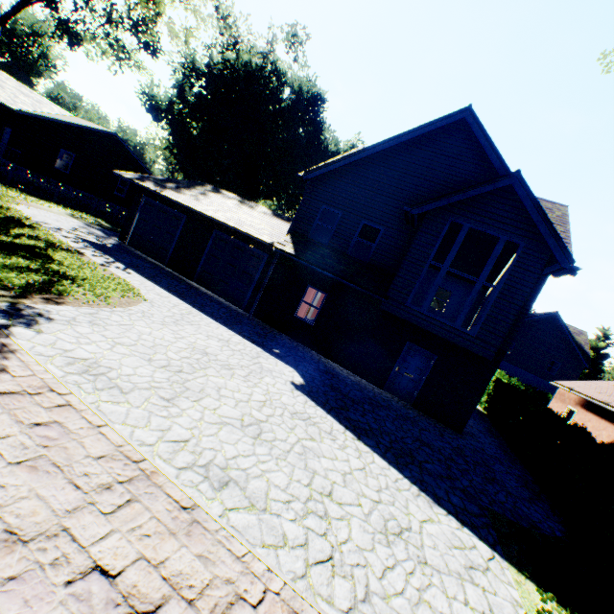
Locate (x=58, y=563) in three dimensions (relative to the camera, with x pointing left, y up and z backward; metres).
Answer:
(2.02, -2.09, -2.50)

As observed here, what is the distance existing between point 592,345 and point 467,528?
65108 mm

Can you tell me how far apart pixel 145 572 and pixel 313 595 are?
1.74 m

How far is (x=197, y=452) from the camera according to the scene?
177 inches

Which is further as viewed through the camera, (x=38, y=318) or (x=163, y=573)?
(x=38, y=318)

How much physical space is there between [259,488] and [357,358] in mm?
9129

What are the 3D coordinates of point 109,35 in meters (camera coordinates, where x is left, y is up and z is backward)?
(10.19, 14.06, -15.87)

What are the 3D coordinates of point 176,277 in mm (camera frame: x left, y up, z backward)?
(6538, 1461, -15328)

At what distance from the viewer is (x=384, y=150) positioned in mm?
12781

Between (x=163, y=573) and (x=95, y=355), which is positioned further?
(x=95, y=355)

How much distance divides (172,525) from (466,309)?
34.3 ft

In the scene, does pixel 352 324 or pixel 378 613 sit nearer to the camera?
pixel 378 613

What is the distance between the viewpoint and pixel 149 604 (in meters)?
2.52

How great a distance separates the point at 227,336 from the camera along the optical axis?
33.6 feet

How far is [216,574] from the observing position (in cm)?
300

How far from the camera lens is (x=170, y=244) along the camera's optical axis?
1686cm

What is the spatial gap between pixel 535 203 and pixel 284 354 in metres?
9.55

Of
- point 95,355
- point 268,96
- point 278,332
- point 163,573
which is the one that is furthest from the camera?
point 268,96

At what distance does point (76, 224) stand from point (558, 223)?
24.0 metres

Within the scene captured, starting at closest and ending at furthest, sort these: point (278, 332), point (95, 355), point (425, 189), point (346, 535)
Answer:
point (346, 535) → point (95, 355) → point (425, 189) → point (278, 332)

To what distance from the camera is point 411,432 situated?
939 cm

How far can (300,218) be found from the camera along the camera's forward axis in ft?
46.8

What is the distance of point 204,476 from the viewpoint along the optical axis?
13.5ft
